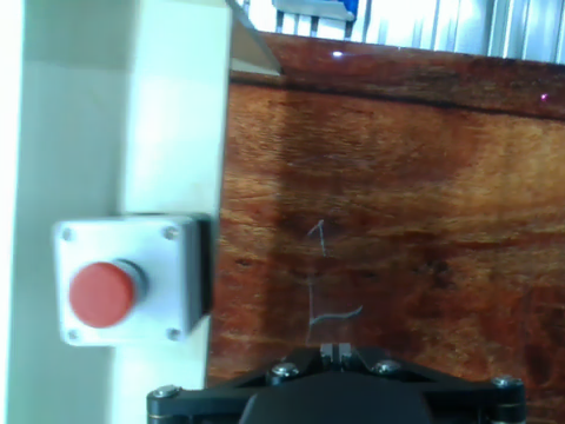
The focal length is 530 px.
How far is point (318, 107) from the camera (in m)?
0.62
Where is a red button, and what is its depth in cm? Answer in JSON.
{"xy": [102, 287], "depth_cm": 27.3}
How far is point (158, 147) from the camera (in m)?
0.36
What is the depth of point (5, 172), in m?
0.36
